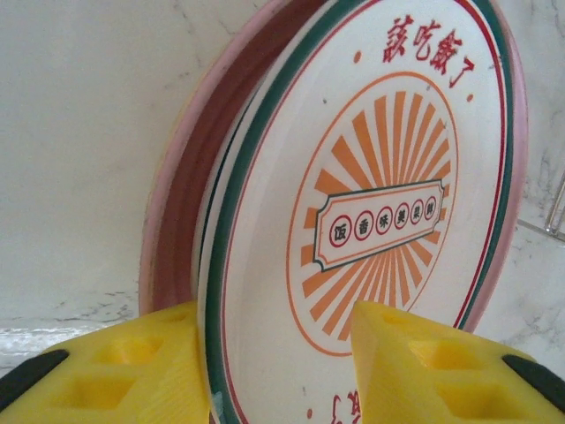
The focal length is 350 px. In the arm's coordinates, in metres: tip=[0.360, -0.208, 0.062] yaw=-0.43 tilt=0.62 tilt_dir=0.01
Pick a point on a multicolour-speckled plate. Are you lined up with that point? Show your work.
Multicolour-speckled plate: pixel (373, 189)
Going straight down, the gripper lands at: (217, 257)
Gap right in the picture ≈ 0.051 m
Gap up in the picture ≈ 0.028 m
Picture right, in the arm's axes = (cos(yaw), sin(yaw)) = (cos(-0.43), sin(-0.43)) = (0.909, -0.417)
Picture up, in the arm's axes = (-sin(yaw), cos(yaw)) = (0.417, 0.909)
Move = gap right · picture right + gap up · picture up = 0.051 · (0.909, -0.417) + 0.028 · (0.417, 0.909) = (0.058, 0.004) m
Target = tip + move = (0.360, -0.208) + (0.058, 0.004) = (0.418, -0.204) m
Length of the move = √(0.058² + 0.004²) = 0.058 m
Lined up (within 0.02 m)? 0.058 ≥ 0.02, so no
